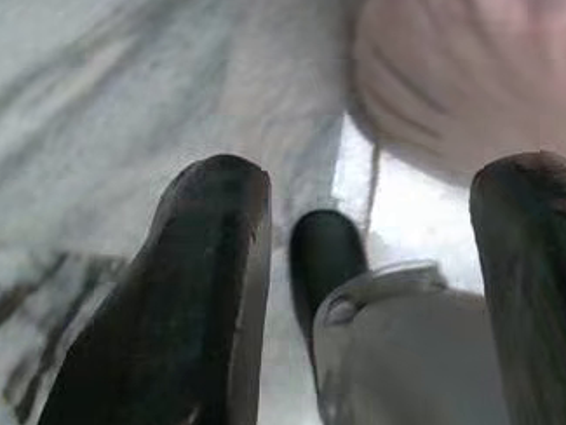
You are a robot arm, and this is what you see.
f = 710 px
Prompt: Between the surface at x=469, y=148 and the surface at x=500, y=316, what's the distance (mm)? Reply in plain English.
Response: The segment joining the surface at x=469, y=148 and the surface at x=500, y=316 has a length of 422 millimetres.

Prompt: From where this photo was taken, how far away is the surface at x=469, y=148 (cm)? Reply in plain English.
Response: Measured from the camera, the surface at x=469, y=148 is 49.6 centimetres away.

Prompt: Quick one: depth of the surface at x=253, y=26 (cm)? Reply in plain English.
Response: Relative to the camera, the surface at x=253, y=26 sits at a depth of 63.3 centimetres.

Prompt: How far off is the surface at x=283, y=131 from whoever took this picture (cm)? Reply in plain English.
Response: Seen from the camera, the surface at x=283, y=131 lies at a depth of 63.2 centimetres.

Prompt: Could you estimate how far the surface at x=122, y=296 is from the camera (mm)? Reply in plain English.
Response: Relative to the camera, the surface at x=122, y=296 sits at a depth of 71 millimetres.

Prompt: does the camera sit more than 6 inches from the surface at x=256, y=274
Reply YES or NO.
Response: NO

